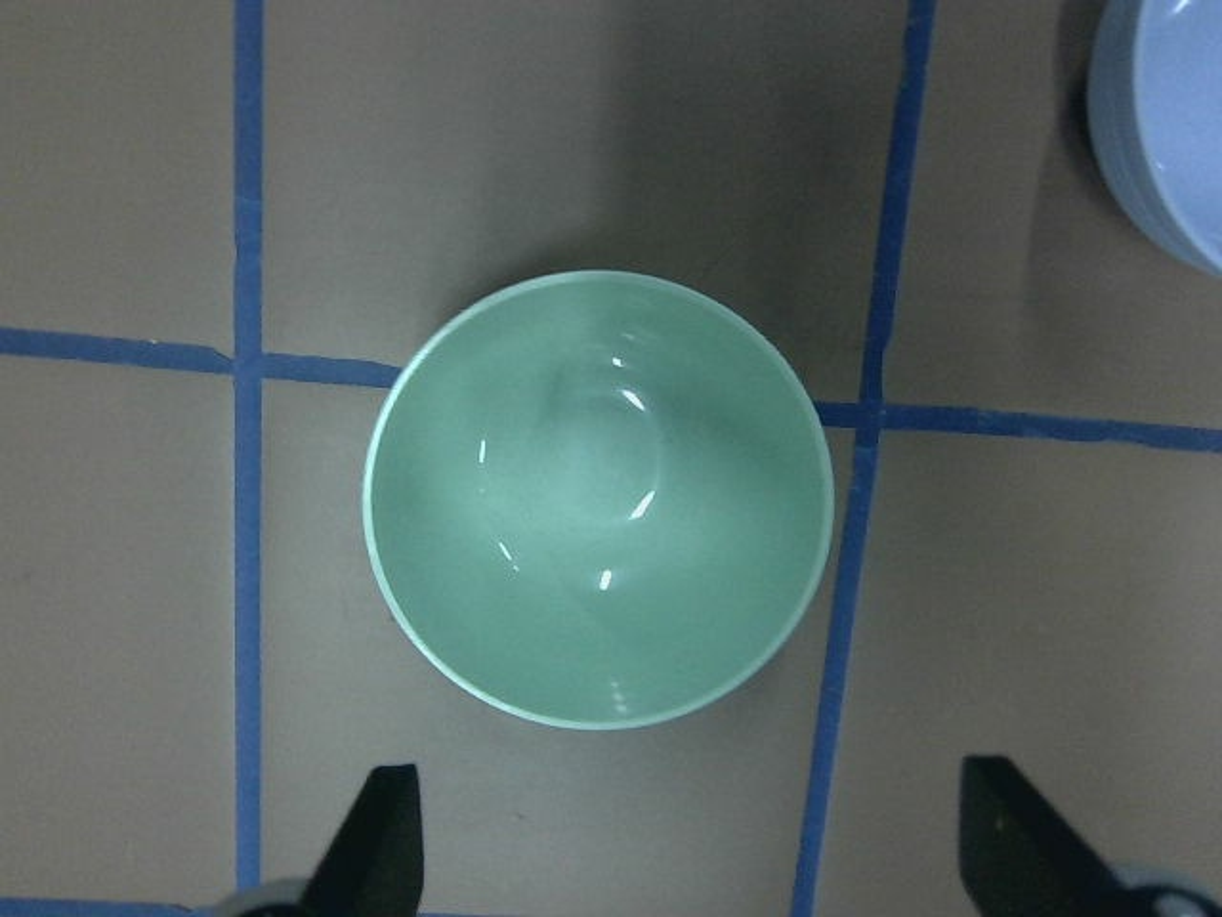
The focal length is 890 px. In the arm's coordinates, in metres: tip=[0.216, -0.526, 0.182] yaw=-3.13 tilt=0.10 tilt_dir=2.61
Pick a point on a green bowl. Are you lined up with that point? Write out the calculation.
Green bowl: at (596, 497)
Going straight down, the gripper lands at: (608, 528)
Offset right in the image ≈ -0.005 m
Offset up in the image ≈ 0.012 m
Image right, in the arm's axes = (cos(yaw), sin(yaw)) = (cos(-3.13), sin(-3.13)) = (-1.000, -0.012)
Image up, in the arm's axes = (-sin(yaw), cos(yaw)) = (0.012, -1.000)
Move = offset right × image right + offset up × image up = -0.005 × (-1.000, -0.012) + 0.012 × (0.012, -1.000) = (0.005, -0.012) m
New position = tip + move = (0.216, -0.526) + (0.005, -0.012) = (0.221, -0.538) m
Length of the move = √(0.005² + (-0.012)²) = 0.013 m
Lined up (within 0.02 m)? 0.013 < 0.02, so yes
